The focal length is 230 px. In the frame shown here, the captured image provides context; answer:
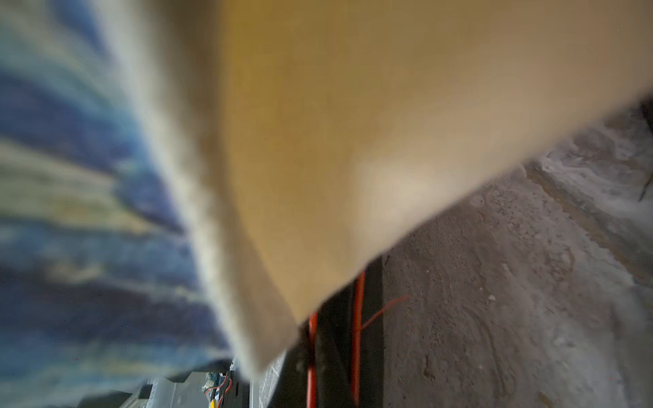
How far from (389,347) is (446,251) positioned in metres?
0.090

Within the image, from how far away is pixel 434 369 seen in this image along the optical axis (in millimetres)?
163

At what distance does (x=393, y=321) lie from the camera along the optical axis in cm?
20.0

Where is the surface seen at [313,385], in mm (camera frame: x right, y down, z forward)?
(-1, 47, 63)

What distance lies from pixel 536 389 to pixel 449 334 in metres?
0.047

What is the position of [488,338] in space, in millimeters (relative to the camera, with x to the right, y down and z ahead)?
(112, 83, 148)

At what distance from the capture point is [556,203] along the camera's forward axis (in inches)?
5.83

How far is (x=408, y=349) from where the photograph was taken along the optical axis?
0.182 metres

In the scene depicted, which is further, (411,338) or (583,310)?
(411,338)

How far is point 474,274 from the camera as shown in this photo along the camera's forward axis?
0.550 ft

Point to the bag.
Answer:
[353, 123]

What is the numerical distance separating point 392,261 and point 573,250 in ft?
0.396

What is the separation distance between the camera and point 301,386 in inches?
2.42

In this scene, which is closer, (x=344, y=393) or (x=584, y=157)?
(x=344, y=393)

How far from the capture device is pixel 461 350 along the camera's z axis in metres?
0.156

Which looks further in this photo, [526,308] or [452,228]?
[452,228]

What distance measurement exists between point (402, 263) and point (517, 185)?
0.105 m

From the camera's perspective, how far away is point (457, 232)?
187 mm
